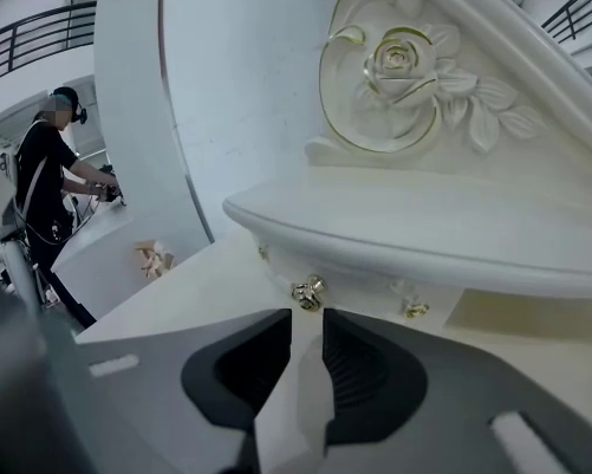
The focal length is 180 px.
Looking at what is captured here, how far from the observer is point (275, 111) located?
0.27 metres

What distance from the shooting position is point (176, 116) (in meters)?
0.54

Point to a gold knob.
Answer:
(307, 292)

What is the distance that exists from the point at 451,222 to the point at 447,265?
0.112ft

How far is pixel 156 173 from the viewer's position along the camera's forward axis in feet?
1.93

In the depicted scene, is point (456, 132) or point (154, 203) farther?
point (154, 203)

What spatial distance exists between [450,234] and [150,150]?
0.86m

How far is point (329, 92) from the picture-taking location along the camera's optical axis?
15.9 centimetres

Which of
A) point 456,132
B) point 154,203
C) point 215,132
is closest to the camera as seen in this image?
point 456,132

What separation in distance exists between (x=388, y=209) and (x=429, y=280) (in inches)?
1.97

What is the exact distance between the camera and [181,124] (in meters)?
0.54

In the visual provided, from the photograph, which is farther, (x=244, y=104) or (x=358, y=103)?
(x=244, y=104)

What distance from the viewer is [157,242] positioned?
1.733ft

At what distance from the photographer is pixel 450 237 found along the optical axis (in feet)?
0.21

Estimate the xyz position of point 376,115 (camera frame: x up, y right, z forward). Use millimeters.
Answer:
(121, 78, 145)

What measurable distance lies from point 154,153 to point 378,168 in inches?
31.05

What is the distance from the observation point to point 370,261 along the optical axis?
0.240 feet

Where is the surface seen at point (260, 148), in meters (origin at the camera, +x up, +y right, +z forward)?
(0.180, -0.074, 0.339)
